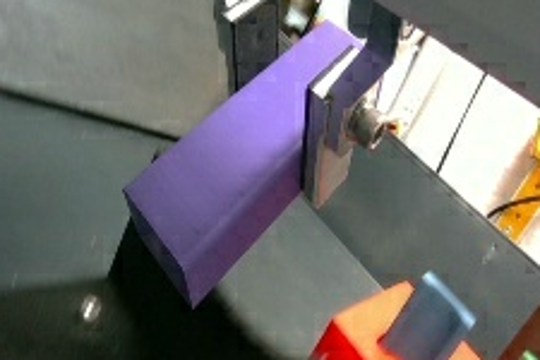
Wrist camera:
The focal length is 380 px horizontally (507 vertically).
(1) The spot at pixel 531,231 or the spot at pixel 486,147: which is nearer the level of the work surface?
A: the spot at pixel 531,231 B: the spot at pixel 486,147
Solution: A: the spot at pixel 531,231
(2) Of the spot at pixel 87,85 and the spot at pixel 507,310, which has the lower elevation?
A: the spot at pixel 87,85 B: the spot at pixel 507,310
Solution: A: the spot at pixel 87,85
